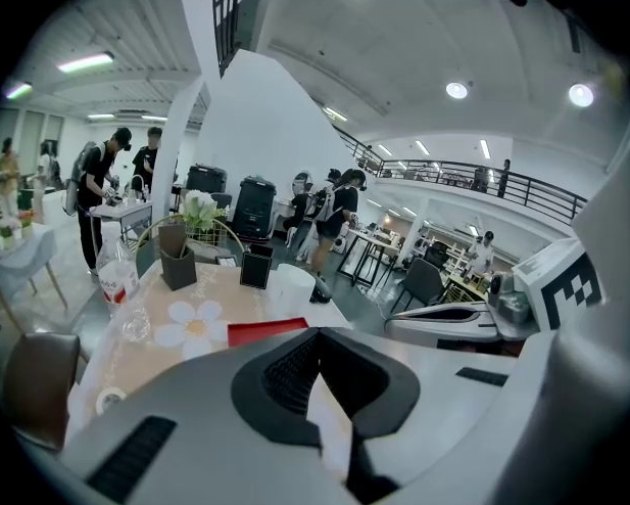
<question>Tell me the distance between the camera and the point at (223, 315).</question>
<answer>0.33m</answer>
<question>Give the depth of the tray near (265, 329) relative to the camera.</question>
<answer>0.34m</answer>
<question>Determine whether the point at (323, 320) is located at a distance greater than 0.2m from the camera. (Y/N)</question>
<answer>Y</answer>
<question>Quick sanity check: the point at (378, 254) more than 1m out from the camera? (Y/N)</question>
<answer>Y</answer>
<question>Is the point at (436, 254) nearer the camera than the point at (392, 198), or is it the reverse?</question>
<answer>the point at (436, 254)</answer>
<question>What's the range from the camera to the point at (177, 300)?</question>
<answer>0.31m</answer>
